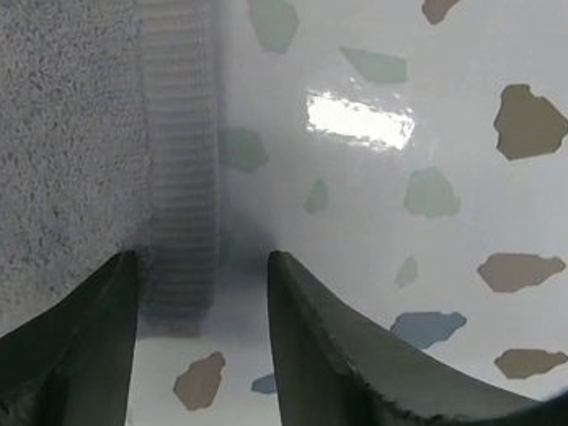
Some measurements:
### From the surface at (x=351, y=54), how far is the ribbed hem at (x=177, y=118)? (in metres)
About 0.038m, straight-line.

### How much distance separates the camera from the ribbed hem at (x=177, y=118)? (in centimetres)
13.0cm or so.

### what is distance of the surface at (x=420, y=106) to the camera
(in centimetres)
Estimated at 14.0cm.

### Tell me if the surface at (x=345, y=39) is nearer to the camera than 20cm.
Yes.

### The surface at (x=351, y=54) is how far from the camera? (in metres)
About 0.132m.

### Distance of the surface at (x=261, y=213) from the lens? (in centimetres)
I'd estimate 14.7cm.

